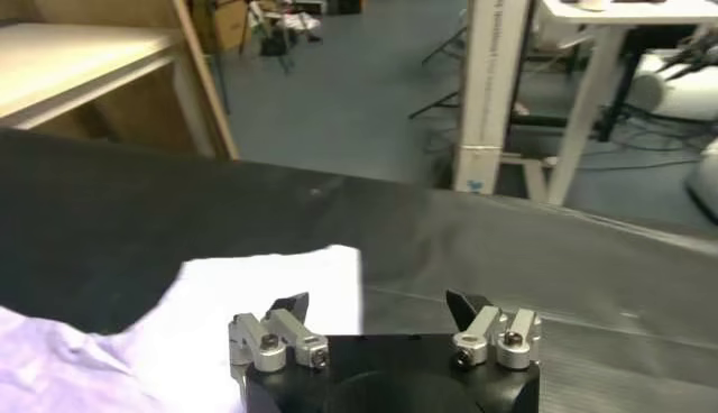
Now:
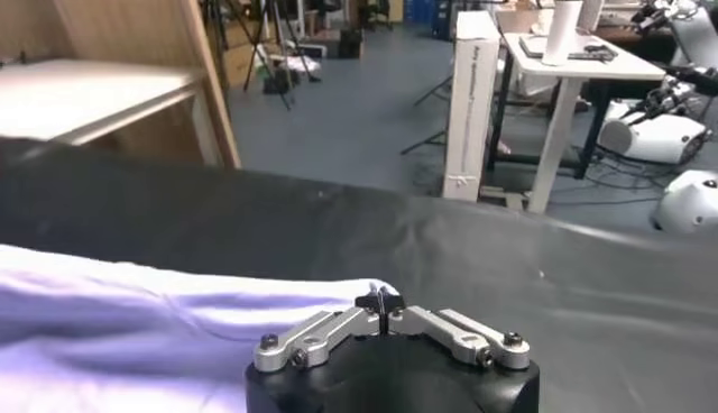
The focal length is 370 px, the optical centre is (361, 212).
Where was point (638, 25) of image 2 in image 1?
out of view
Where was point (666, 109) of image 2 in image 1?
[713, 60]
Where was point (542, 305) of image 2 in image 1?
[636, 372]
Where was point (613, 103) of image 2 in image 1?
[644, 54]
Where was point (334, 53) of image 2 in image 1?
[335, 8]
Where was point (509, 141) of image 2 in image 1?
[527, 102]
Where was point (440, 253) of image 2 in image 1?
[477, 281]
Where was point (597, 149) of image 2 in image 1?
[624, 108]
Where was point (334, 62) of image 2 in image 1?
[335, 18]
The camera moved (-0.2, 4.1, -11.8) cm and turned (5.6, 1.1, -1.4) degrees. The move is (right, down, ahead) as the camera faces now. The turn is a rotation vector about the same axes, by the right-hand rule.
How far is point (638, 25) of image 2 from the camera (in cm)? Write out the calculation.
In image 1: out of view, so can't triangulate
Depth by eye: about 189.7 cm
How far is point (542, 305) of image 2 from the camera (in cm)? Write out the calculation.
In image 1: (636, 372)
Lens distortion: small
Without the rotation = (636, 372) rotated by (-5.6, -1.1, 1.4) degrees = (634, 421)
Shift in y = 421 - 305 = 116 px
Pixels from centre = 421 - 212 = 209 px
Depth = (focal length * move down - pixels from centre * move ahead) / shift = (370 * 4.1 - 209 * (-11.8)) / 116 = (1517 - (-2466.2)) / 116 = 3983.2 / 116 = 34.3 cm
